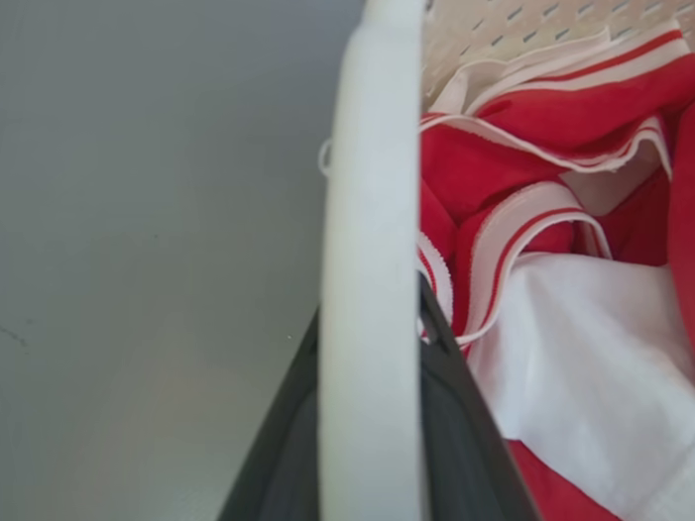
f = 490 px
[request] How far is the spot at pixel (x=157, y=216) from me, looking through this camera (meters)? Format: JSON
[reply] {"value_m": 0.25}
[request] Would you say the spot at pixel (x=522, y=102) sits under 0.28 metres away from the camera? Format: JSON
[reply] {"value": true}
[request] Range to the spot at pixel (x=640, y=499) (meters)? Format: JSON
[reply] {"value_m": 0.15}
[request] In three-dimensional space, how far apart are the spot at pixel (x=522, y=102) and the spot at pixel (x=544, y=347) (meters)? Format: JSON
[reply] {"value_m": 0.08}
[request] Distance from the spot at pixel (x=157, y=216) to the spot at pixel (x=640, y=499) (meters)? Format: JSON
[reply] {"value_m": 0.24}
